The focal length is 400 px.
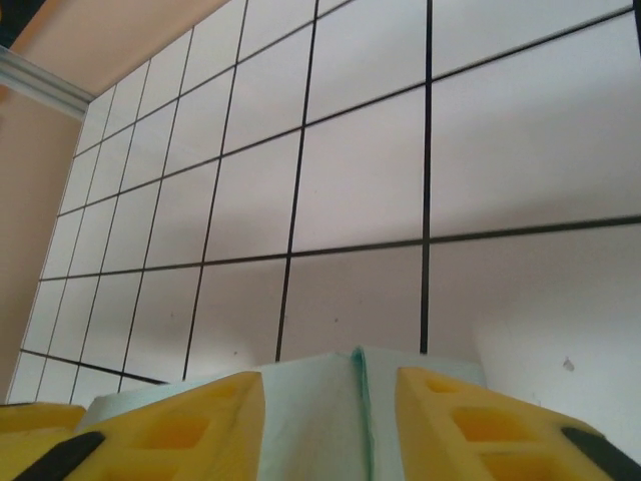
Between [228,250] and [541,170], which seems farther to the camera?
[228,250]

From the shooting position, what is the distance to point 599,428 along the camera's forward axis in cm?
14.8

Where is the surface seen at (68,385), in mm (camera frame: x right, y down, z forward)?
(-279, 156, 435)

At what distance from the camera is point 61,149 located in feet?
2.24

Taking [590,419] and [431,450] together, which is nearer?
[431,450]

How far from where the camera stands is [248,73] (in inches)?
14.46

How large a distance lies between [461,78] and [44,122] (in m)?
0.72

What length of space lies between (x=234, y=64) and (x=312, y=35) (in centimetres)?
10.4

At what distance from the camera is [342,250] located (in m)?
0.25

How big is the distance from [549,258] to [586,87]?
0.08 metres

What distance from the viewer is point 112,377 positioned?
1.246ft

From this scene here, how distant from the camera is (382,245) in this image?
22.9 centimetres

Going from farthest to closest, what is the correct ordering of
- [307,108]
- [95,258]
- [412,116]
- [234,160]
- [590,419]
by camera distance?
[95,258] → [234,160] → [307,108] → [412,116] → [590,419]

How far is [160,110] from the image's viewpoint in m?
0.47

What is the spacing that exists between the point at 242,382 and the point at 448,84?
21.1 cm

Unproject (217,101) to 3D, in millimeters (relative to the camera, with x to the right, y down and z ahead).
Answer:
(-101, -141, 390)

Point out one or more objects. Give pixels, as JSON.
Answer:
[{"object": "box", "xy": [321, 401]}]

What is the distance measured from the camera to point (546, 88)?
19.3cm
